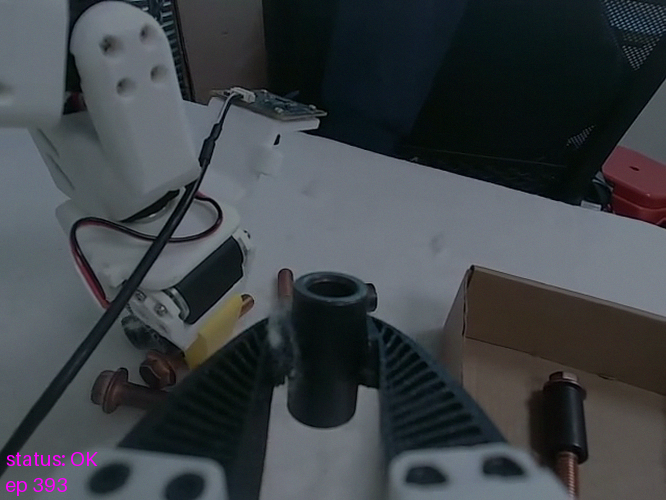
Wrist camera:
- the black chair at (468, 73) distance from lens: 24.3 in
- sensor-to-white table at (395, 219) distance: 15.3 in
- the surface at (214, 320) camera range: 7.9 in
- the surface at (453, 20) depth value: 19.1 in
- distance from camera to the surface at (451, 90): 25.1 in
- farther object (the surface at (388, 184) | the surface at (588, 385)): the surface at (388, 184)
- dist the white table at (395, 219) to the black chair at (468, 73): 13.0 in
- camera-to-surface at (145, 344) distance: 9.5 in
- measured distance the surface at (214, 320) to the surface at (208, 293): 0.8 in
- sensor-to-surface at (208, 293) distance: 7.3 in
